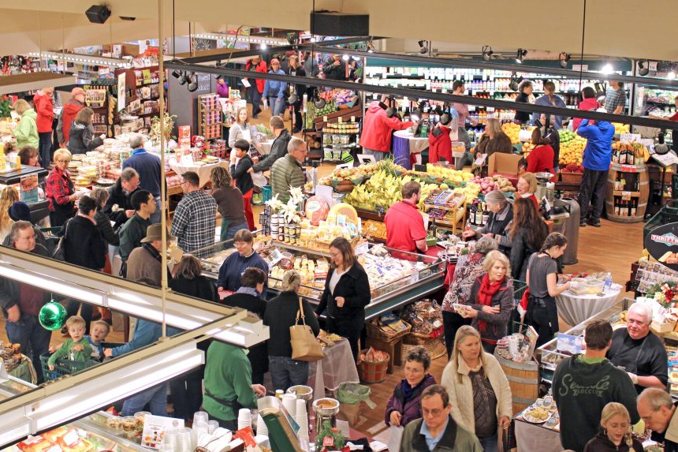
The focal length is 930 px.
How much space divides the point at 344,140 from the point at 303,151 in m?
6.10

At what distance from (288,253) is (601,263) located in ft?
15.1

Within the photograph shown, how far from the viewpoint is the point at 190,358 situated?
3.54 meters

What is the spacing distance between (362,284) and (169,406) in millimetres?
1917

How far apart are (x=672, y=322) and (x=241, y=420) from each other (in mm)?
3694

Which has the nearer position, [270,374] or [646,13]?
[646,13]

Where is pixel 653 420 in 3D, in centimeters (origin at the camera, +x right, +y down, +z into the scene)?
(177, 109, 528)

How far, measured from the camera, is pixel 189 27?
1414 centimetres

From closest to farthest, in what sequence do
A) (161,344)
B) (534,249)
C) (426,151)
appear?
(161,344)
(534,249)
(426,151)

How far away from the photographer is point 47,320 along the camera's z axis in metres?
5.47

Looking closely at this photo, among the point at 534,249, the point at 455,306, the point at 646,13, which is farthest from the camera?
the point at 534,249

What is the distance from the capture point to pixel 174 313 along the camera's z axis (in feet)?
12.4

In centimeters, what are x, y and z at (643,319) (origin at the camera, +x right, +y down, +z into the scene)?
(203, 62, 623)

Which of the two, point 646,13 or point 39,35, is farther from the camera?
point 39,35

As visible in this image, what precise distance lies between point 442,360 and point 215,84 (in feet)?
28.3

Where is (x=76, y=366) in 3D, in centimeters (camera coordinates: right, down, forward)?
(-188, 101, 663)

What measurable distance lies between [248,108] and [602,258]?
12.5 metres

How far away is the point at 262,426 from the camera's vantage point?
569 centimetres

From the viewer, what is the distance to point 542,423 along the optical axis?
619 cm

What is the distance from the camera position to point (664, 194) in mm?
13959

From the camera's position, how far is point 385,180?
1101cm

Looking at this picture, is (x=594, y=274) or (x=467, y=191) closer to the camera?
(x=594, y=274)

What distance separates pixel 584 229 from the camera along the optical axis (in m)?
13.4
